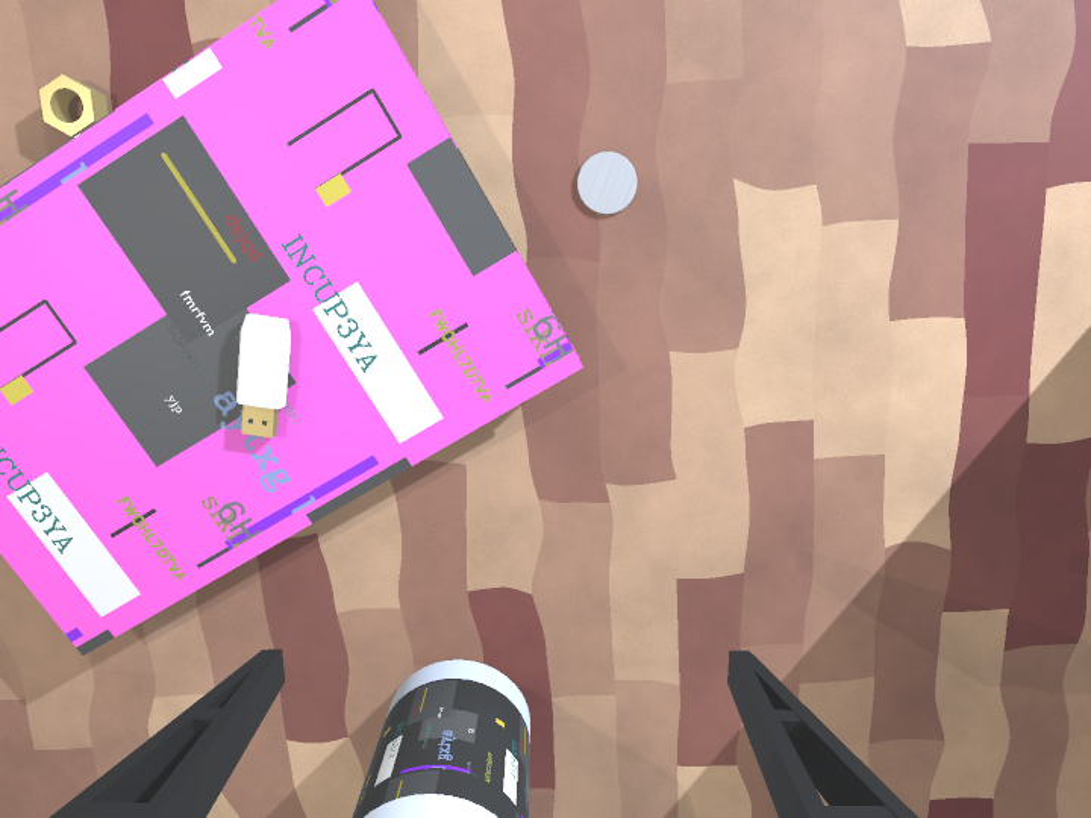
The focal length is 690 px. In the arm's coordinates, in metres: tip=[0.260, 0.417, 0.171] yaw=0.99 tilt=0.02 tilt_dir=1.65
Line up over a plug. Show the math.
Plug: at (262, 373)
Spot straight below the gripper: (526, 427)
Error right in the image: about -0.099 m
Error up in the image: about 0.030 m
Image right, in the arm's axes = (cos(yaw), sin(yaw)) = (cos(0.99), sin(0.99)) = (0.549, 0.836)
Image up, in the arm's axes = (-sin(yaw), cos(yaw)) = (-0.836, 0.549)
Move = error right * image right + error up * image up = -0.099 * (0.549, 0.836) + 0.030 * (-0.836, 0.549) = (-0.079, -0.066) m
Goal = tip + move = (0.260, 0.417) + (-0.079, -0.066) = (0.181, 0.351) m
Length of the move = sqrt((-0.079)^2 + (-0.066)^2) = 0.103 m
Lined up before moving (within 0.02 m)? 0.103 >= 0.02, so no
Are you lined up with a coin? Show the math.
Coin: at (606, 182)
Spot straight below the gripper: (526, 427)
Error right in the image: about 0.033 m
Error up in the image: about 0.102 m
Image right, in the arm's axes = (cos(yaw), sin(yaw)) = (cos(0.99), sin(0.99)) = (0.549, 0.836)
Image up, in the arm's axes = (-sin(yaw), cos(yaw)) = (-0.836, 0.549)
Move = error right * image right + error up * image up = 0.033 * (0.549, 0.836) + 0.102 * (-0.836, 0.549) = (-0.067, 0.084) m
Goal = tip + move = (0.260, 0.417) + (-0.067, 0.084) = (0.193, 0.501) m
Length of the move = sqrt((-0.067)^2 + 0.084^2) = 0.107 m
Lined up (within 0.02 m)? 0.107 >= 0.02, so no
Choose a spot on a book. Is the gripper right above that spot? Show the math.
Book: at (167, 284)
Spot straight below the gripper: (526, 427)
Error right in the image: about -0.134 m
Error up in the image: about 0.063 m
Image right, in the arm's axes = (cos(yaw), sin(yaw)) = (cos(0.99), sin(0.99)) = (0.549, 0.836)
Image up, in the arm's axes = (-sin(yaw), cos(yaw)) = (-0.836, 0.549)
Move = error right * image right + error up * image up = -0.134 * (0.549, 0.836) + 0.063 * (-0.836, 0.549) = (-0.126, -0.077) m
Goal = tip + move = (0.260, 0.417) + (-0.126, -0.077) = (0.134, 0.340) m
Length of the move = sqrt((-0.126)^2 + (-0.077)^2) = 0.148 m
Lined up (within 0.02 m)? 0.148 >= 0.02, so no
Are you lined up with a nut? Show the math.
Nut: at (61, 99)
Spot straight below the gripper: (526, 427)
Error right in the image: about -0.179 m
Error up in the image: about 0.132 m
Image right, in the arm's axes = (cos(yaw), sin(yaw)) = (cos(0.99), sin(0.99)) = (0.549, 0.836)
Image up, in the arm's axes = (-sin(yaw), cos(yaw)) = (-0.836, 0.549)
Move = error right * image right + error up * image up = -0.179 * (0.549, 0.836) + 0.132 * (-0.836, 0.549) = (-0.209, -0.077) m
Goal = tip + move = (0.260, 0.417) + (-0.209, -0.077) = (0.051, 0.340) m
Length of the move = sqrt((-0.209)^2 + (-0.077)^2) = 0.223 m
Lined up (within 0.02 m)? 0.223 >= 0.02, so no
